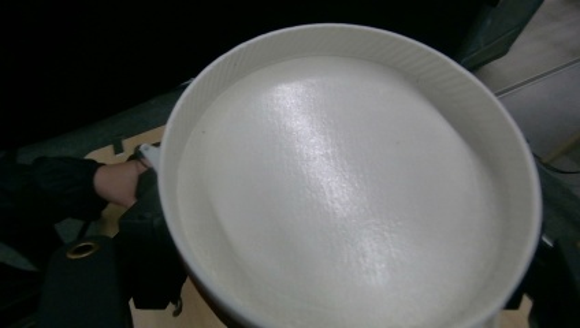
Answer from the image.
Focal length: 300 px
Which is closest to the camera between the spot at <18, 201> and the spot at <498, 40>? The spot at <18, 201>
What depth would a depth sensor at the camera report for the spot at <199, 299>? Answer in feet. Approx. 1.6 feet
Find the depth of the spot at <483, 28>. Answer in feet. Approx. 4.6 feet
How far does the camera sit from the spot at <573, 196>? Answer in feet. Approx. 4.3 feet
distance from the spot at <199, 299> to the spot at <498, 40>? Answer in feet. Approx. 6.2 feet
How far would I have to move to get from the spot at <573, 196> to the spot at <512, 59> in a straight line? Answer in feet. Approx. 3.1 feet
